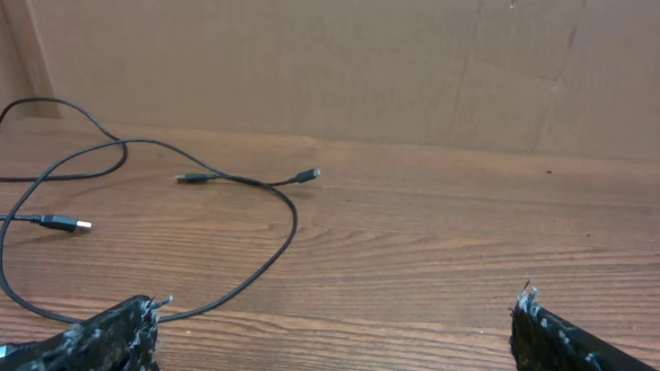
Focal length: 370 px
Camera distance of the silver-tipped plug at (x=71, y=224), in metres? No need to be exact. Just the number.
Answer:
0.36
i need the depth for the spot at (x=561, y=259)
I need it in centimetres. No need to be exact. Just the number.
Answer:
37
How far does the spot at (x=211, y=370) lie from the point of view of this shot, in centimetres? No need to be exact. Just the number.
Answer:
26
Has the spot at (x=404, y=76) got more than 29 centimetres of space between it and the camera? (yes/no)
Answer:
Yes.
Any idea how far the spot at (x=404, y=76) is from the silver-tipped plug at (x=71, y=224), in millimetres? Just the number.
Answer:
471
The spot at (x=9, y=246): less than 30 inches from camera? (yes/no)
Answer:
Yes.
